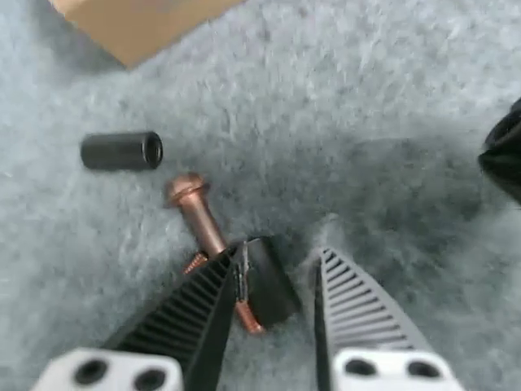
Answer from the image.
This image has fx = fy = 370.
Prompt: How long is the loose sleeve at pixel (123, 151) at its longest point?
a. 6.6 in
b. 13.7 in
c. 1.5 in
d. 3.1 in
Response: c. 1.5 in

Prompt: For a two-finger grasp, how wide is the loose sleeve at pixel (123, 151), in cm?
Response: 1.7 cm

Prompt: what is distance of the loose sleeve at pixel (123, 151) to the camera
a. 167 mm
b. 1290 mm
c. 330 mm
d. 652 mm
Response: a. 167 mm

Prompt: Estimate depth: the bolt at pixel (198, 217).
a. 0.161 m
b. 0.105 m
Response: a. 0.161 m

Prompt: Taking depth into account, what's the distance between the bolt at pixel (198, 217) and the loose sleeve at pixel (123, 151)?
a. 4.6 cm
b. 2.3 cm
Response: a. 4.6 cm

